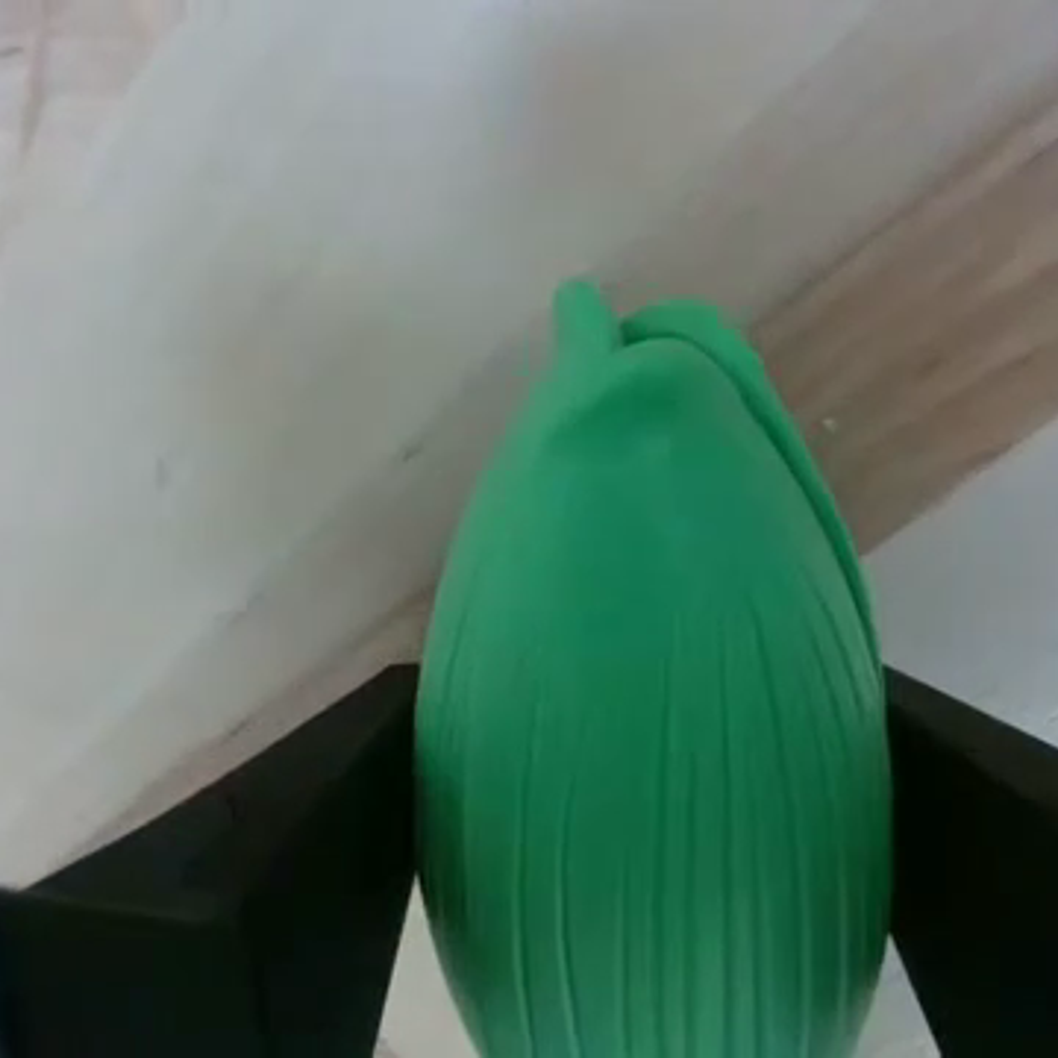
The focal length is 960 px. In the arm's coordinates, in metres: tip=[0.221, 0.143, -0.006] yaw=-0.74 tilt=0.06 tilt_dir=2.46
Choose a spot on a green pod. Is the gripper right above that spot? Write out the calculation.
Green pod: at (656, 747)
Spot straight below the gripper: (626, 705)
Error right in the image ≈ 0.001 m
Error up in the image ≈ 0.016 m (measured in the arm's xy plane; from this camera angle, the point appears below the landing spot)
Image right, in the arm's axes = (cos(yaw), sin(yaw)) = (cos(-0.74), sin(-0.74)) = (0.738, -0.674)
Image up, in the arm's axes = (-sin(yaw), cos(yaw)) = (0.674, 0.738)
Move = error right × image right + error up × image up = 0.001 × (0.738, -0.674) + 0.016 × (0.674, 0.738) = (0.012, 0.011) m
New position = tip + move = (0.221, 0.143) + (0.012, 0.011) = (0.233, 0.154) m
Distance to move = √(0.012² + 0.011²) = 0.016 m
Lined up (within 0.02 m)? 0.016 < 0.02, so yes
